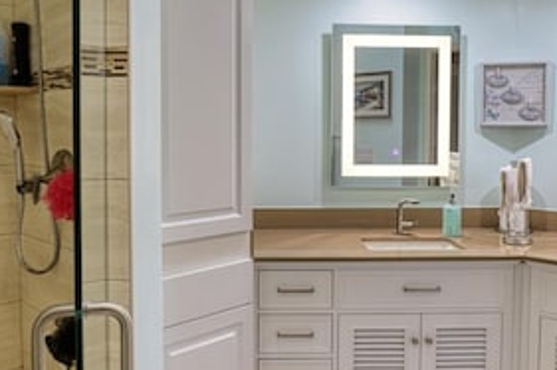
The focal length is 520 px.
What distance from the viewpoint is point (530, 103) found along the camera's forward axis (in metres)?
2.62

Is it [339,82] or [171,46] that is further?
[339,82]

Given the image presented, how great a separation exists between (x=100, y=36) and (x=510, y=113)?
6.96 feet

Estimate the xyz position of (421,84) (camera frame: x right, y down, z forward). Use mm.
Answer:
(737, -529, 2671)

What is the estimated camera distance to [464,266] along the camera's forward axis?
2199mm

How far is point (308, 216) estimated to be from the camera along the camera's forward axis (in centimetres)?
270

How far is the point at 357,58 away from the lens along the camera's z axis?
265 centimetres

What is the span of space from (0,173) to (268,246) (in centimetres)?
111

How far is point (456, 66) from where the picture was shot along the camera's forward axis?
2.67 metres

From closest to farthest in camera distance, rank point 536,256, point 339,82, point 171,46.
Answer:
1. point 171,46
2. point 536,256
3. point 339,82

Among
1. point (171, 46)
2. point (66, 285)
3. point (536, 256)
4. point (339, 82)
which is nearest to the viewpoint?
point (66, 285)

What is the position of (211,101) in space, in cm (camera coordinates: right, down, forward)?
(-25, -31, 192)

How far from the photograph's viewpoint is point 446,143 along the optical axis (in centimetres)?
269

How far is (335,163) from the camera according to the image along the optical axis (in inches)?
106

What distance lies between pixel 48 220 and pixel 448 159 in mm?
2001

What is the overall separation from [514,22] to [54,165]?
2398 mm

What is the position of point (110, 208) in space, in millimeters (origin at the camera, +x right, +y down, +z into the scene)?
(-433, 57, 1352)

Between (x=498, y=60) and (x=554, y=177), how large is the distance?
2.16 ft

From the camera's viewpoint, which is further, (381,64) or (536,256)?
(381,64)

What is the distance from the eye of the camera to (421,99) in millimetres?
2673

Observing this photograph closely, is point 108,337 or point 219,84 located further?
point 219,84

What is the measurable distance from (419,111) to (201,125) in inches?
50.6

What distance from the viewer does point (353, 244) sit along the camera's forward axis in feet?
7.84
